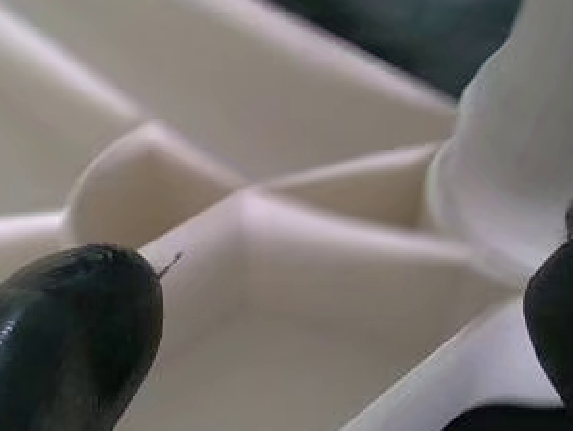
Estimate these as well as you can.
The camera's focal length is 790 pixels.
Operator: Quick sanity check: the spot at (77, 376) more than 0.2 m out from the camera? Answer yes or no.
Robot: no
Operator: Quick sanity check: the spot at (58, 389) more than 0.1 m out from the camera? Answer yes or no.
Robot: no
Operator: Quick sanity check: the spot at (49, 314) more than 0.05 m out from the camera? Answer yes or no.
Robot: yes
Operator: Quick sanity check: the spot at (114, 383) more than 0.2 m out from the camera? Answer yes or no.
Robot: no
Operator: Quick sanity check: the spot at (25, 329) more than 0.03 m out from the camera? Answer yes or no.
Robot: yes
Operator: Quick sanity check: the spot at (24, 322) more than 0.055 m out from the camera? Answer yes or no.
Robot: yes
